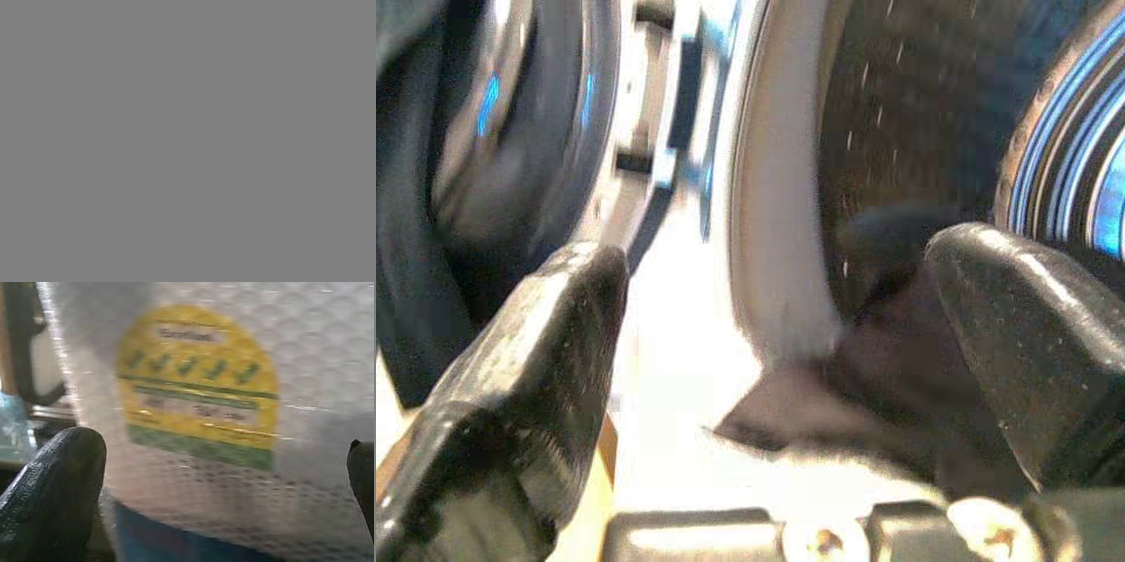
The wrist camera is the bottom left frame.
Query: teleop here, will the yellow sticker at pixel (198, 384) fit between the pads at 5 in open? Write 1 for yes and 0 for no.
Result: 1
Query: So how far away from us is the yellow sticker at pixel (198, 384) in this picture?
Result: 6.5 in.
